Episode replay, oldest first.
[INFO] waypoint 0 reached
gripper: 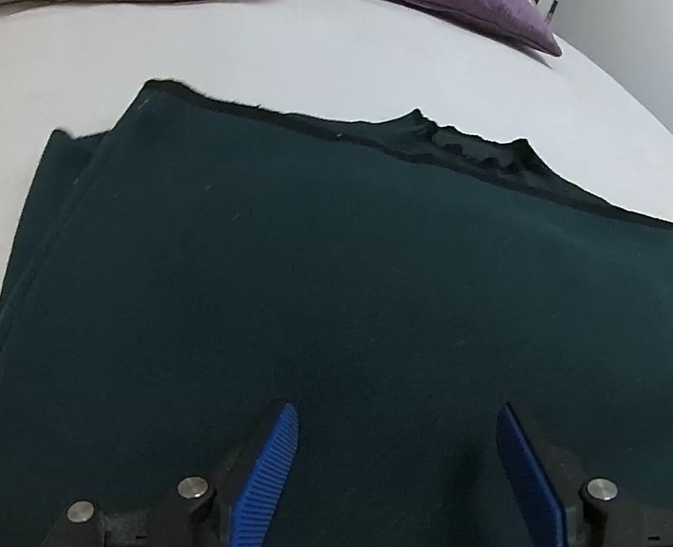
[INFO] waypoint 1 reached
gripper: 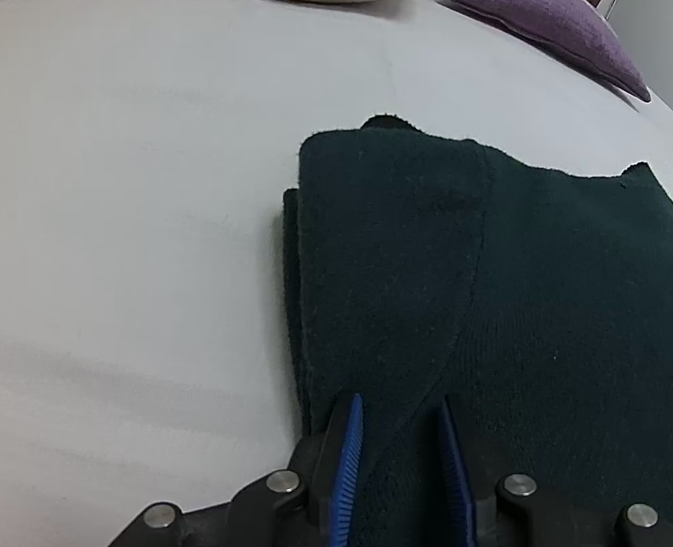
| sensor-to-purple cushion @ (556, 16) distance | 55.7 centimetres |
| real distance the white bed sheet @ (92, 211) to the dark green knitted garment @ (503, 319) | 17.7 centimetres |
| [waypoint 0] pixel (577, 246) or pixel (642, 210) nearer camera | Pixel (577, 246) |
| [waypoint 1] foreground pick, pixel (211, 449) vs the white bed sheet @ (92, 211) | Pixel (211, 449) |
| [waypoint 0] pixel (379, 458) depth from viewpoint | 12.0 centimetres |
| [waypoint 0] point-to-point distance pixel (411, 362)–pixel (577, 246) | 14.6 centimetres |
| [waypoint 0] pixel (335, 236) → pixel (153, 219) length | 7.9 centimetres |
